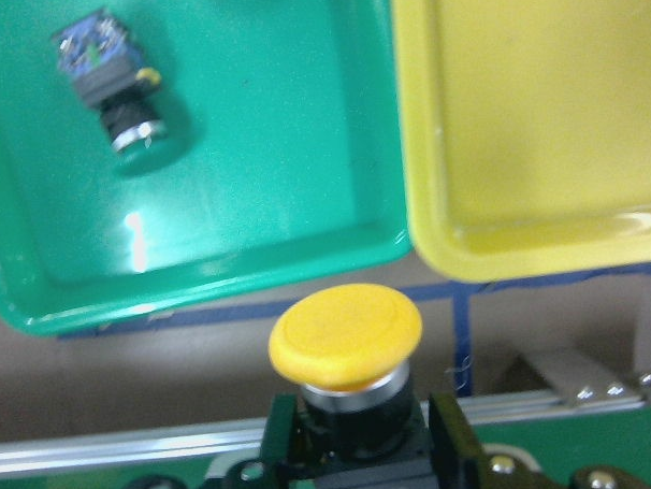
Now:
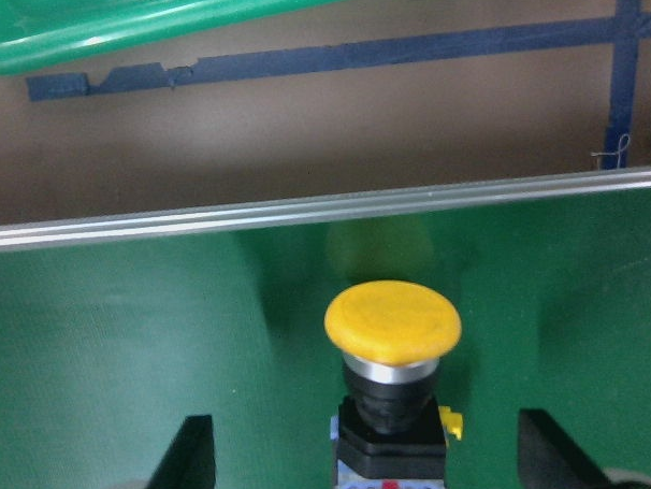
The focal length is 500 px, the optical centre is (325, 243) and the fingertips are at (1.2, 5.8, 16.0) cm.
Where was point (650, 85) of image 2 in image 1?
[480, 324]
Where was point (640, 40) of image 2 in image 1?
[468, 297]
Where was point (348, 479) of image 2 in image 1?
out of view
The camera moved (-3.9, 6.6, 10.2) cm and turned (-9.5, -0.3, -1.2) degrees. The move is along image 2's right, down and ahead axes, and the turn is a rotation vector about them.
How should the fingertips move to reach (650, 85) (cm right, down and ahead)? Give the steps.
In image 1: (480, 324)
Lens distortion: small
Corrected for the turn = (480, 324) rotated by (9.5, 0.3, 1.2) degrees = (480, 244)
Shift in x = 480 - 650 = -170 px
Pixels from centre = 480 - 325 = 155 px
Depth = (focal length * move right - pixels from centre * move ahead) / shift = (500 * (-3.9) - 155 * 10.2) / (-170) = (-1950 - 1581) / (-170) = -3531 / (-170) = 20.8 cm
Right of the camera = (x - centre x) * depth / focal length = (650 - 325) * 20.8 / 500 = 13.5 cm
Down from the camera = (y - centre y) * depth / focal length = (85 - 243) * 20.8 / 500 = -6.6 cm
Offset = (right, down, depth) - fingertips = (13.5, -6.6, 20.8) - (1.2, 5.8, 16.0) = (12.3, -12.4, 4.8) cm
If I closed now, would that point be between the fingertips? no
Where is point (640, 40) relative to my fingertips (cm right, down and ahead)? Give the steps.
In image 1: (468, 297)
Lens distortion: small
Corrected for the turn = (468, 297) rotated by (9.5, 0.3, 1.2) degrees = (470, 217)
Shift in y = 217 - 40 = 177 px
Pixels from centre = 217 - 243 = -26 px
Depth = (focal length * move down - pixels from centre * move ahead) / shift = (500 * 6.6 - (-26) * 10.2) / 177 = (3300 - (-265.2)) / 177 = 3565.2 / 177 = 20.1 cm
Right of the camera = (x - centre x) * depth / focal length = (640 - 325) * 20.1 / 500 = 12.7 cm
Down from the camera = (y - centre y) * depth / focal length = (40 - 243) * 20.1 / 500 = -8.2 cm
Offset = (right, down, depth) - fingertips = (12.7, -8.2, 20.1) - (1.2, 5.8, 16.0) = (11.5, -14.0, 4.1) cm
If I closed now, would that point be between the fingertips? no
